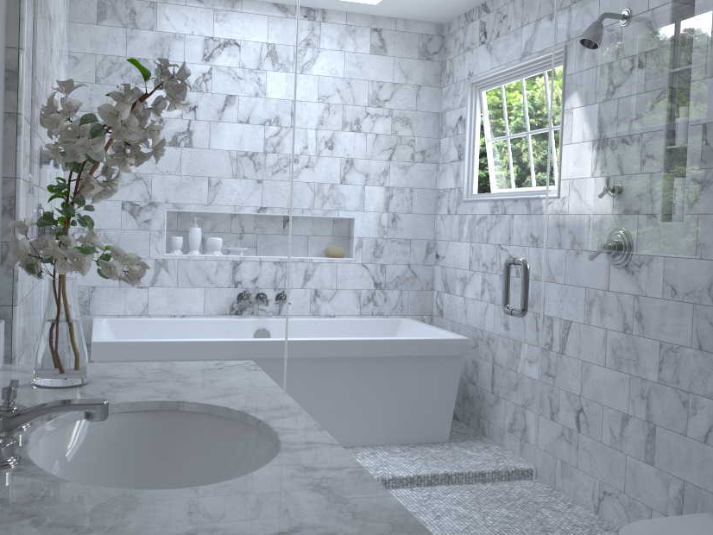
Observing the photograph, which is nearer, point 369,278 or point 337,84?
point 369,278

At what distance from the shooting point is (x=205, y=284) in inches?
238

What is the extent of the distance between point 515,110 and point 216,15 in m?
2.81

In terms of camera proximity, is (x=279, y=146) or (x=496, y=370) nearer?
(x=496, y=370)

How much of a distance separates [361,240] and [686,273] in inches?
97.2

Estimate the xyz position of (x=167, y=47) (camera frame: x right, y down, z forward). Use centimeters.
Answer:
(-167, -196, 671)

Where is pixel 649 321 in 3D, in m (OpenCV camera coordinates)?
(1.96, 0.36, 5.18)

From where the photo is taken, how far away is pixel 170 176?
632cm

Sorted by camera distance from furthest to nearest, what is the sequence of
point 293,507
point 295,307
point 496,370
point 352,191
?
point 352,191
point 295,307
point 496,370
point 293,507

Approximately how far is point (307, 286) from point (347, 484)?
504 cm

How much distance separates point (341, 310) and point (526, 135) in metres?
2.12

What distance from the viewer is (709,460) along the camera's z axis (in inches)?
195

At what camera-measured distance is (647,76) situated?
5.93 m

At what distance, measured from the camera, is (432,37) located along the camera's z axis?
23.7 ft

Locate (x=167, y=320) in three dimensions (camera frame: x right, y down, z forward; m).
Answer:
(-1.47, 0.41, 5.90)

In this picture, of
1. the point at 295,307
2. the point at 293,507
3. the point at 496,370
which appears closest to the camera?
the point at 293,507

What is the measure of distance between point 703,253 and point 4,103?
15.6ft

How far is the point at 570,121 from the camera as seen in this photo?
6.02 m

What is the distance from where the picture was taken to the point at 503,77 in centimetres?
663

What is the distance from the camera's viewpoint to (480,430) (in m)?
5.66

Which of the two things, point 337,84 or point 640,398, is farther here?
point 337,84

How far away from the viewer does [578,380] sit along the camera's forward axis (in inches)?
205

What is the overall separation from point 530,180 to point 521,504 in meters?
2.62
